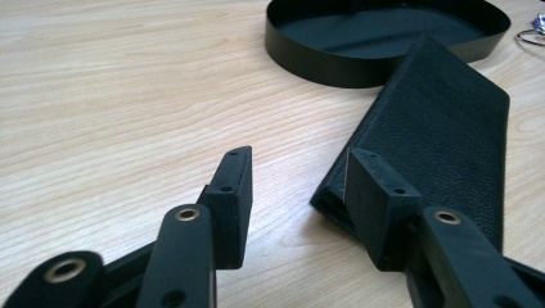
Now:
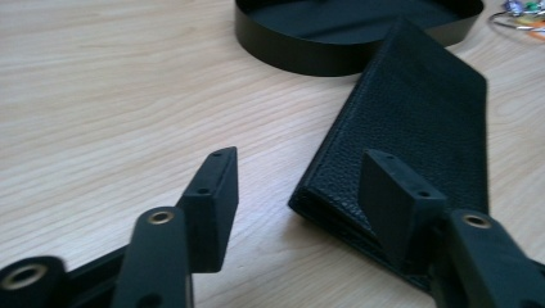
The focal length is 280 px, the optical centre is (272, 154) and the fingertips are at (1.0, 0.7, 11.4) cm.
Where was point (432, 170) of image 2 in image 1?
[447, 179]
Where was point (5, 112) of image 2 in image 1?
[65, 110]
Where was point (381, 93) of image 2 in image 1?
[400, 105]
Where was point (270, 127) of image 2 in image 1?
[295, 133]
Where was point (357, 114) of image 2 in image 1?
[377, 124]
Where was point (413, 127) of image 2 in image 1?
[430, 138]
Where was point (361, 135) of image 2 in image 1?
[380, 143]
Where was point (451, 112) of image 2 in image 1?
[470, 125]
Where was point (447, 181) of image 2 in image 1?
[462, 190]
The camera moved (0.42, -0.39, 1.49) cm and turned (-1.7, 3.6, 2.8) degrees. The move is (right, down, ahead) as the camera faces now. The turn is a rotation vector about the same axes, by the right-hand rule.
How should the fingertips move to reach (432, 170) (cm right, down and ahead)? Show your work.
In image 1: (447, 179)
Lens distortion: small
With the camera's turn undone = (447, 179) rotated by (1.7, -3.6, -2.8) degrees = (424, 162)
Shift in x = 424 - 432 = -8 px, too small to triangulate
Depth by eye ≈ 14.8 cm
Right of the camera = (x - centre x) × depth / focal length = (432 - 272) × 14.8 / 280 = 8.5 cm
Down from the camera = (y - centre y) × depth / focal length = (170 - 154) × 14.8 / 280 = 0.8 cm
Offset = (right, down, depth) - fingertips = (8.5, 0.8, 14.8) - (1.0, 0.7, 11.4) = (7.5, 0.1, 3.4) cm
Would closing now pinch that exact spot? no
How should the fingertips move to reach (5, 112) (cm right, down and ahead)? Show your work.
In image 1: (65, 110)
Lens distortion: small
With the camera's turn undone = (65, 110) rotated by (1.7, -3.6, -2.8) degrees = (33, 110)
Shift in x = 33 - 5 = 28 px
Pixels from centre = 33 - 272 = -239 px
Depth = (focal length × move right - pixels from centre × move ahead) / shift = (280 × 0.42 - (-239) × 1.49) / 28 = (117.6 - (-356.11)) / 28 = 473.71 / 28 = 16.9 cm
Right of the camera ≈ -16.3 cm
Down from the camera ≈ -2.6 cm
Offset = (right, down, depth) - fingertips = (-16.3, -2.6, 16.9) - (1.0, 0.7, 11.4) = (-17.3, -3.3, 5.5) cm
Would closing now pinch that exact spot? no
